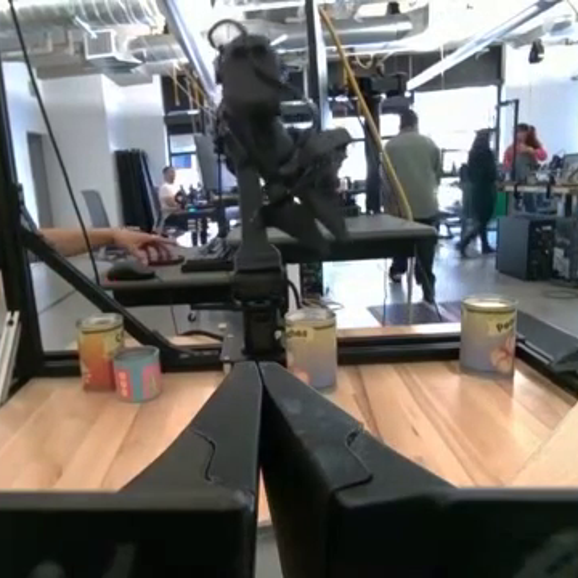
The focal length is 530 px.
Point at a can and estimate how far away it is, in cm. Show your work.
Position in the image: (310, 336)
Opposite edges: (286, 348), (336, 348)
Size in the image = 336 - 286 = 50 px
Actual size ~ 6.5 cm
Distance = focal length * actual size / size in the image = 530 * 6.5 / 50 = 68.9 cm
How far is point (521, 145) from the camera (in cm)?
495.5
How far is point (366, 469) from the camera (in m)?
0.06
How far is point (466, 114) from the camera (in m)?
5.23
